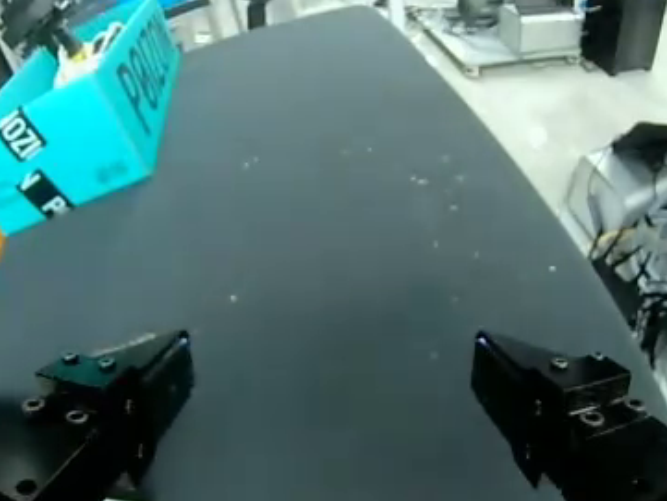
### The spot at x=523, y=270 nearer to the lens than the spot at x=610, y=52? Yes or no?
yes

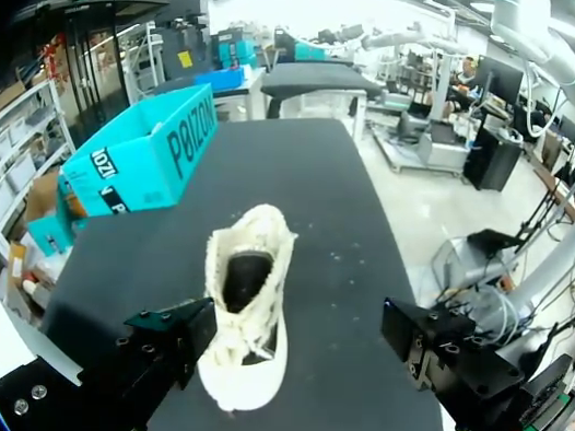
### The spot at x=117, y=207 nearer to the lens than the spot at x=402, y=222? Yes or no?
yes

